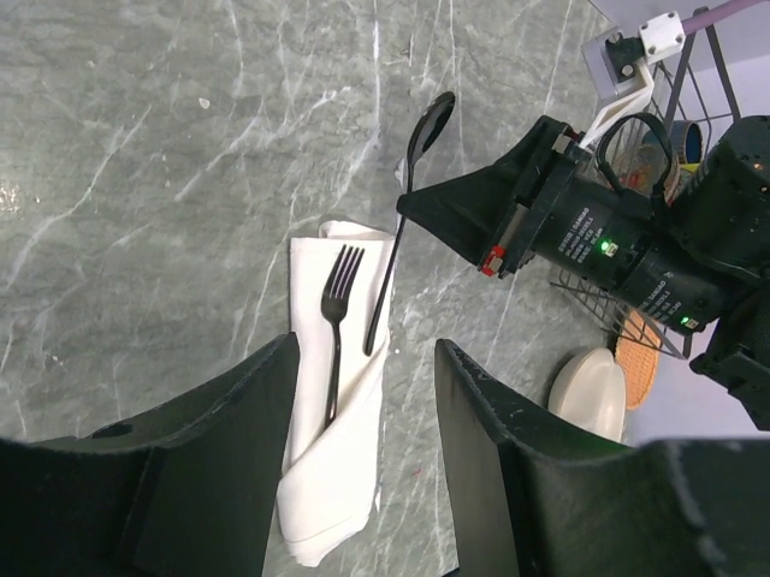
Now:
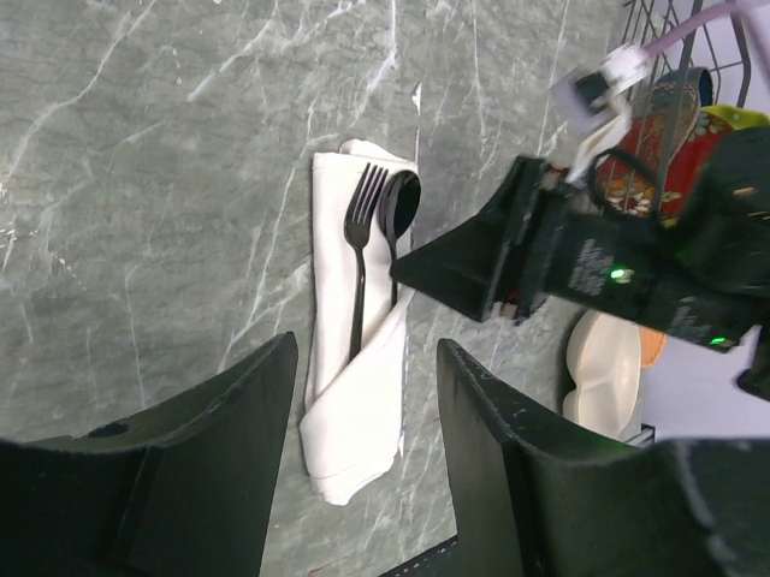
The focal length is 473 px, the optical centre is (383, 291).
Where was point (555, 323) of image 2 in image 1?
[537, 373]
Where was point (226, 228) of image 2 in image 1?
[210, 314]
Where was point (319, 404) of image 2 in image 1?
[294, 470]
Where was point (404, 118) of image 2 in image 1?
[387, 193]
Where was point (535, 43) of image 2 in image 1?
[522, 107]
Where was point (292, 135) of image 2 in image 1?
[275, 221]
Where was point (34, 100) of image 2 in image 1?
[33, 216]
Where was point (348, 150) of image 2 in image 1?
[326, 232]
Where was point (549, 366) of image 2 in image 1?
hidden
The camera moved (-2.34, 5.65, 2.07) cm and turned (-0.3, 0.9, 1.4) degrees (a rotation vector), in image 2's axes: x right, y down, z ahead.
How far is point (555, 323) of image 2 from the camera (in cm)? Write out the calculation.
Same point in image 1: (537, 373)
Lens distortion: small
Corrected for the turn = (537, 373) rotated by (0.3, -0.9, -1.4) degrees = (531, 366)
Parallax in y = 366 - 323 = 43 px
Pixels from centre = 366 - 291 = 75 px
Depth = (focal length · move down - pixels from centre · move ahead) / parallax = (473 · 5.65 - 75 · 2.07) / 43 = (2672.45 - 155.25) / 43 = 2517.2 / 43 = 58.5 cm
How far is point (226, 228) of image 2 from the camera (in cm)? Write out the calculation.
Same point in image 1: (210, 314)
Lens distortion: small
Corrected for the turn = (210, 314) rotated by (0.3, -0.9, -1.4) degrees = (202, 316)
Parallax in y = 316 - 228 = 88 px
Pixels from centre = 316 - 291 = 25 px
Depth = (focal length · move down - pixels from centre · move ahead) / parallax = (473 · 5.65 - 25 · 2.07) / 88 = (2672.45 - 51.75) / 88 = 2620.7 / 88 = 29.8 cm
